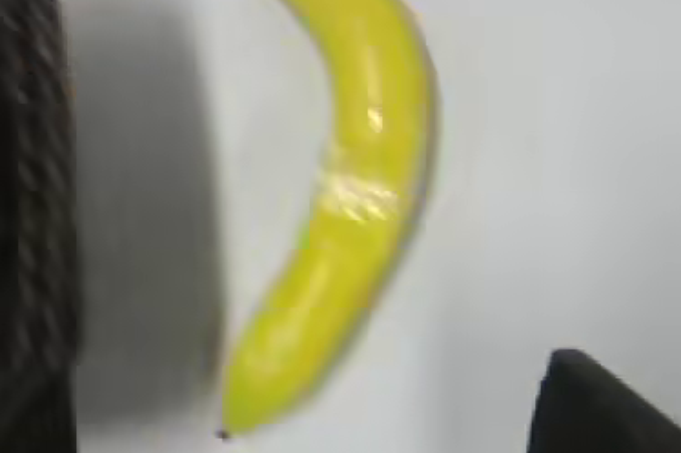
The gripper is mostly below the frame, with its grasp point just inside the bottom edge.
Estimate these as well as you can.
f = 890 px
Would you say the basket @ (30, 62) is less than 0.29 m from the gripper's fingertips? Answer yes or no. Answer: yes
